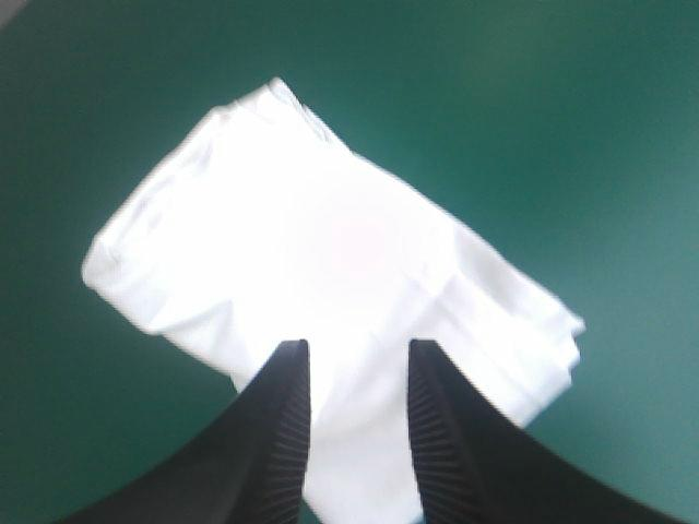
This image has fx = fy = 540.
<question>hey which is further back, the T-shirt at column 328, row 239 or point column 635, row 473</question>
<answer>The T-shirt at column 328, row 239.</answer>
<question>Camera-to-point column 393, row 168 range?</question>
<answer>About 0.350 m.</answer>
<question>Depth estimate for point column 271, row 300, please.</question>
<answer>About 0.346 m.</answer>
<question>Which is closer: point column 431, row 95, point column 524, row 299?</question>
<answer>Point column 524, row 299.</answer>
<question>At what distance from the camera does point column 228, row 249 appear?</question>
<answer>About 0.367 m.</answer>
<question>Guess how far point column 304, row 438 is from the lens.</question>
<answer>About 0.111 m.</answer>
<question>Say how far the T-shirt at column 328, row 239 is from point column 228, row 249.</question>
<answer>About 0.072 m.</answer>
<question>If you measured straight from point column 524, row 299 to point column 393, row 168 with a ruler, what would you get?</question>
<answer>About 0.116 m.</answer>
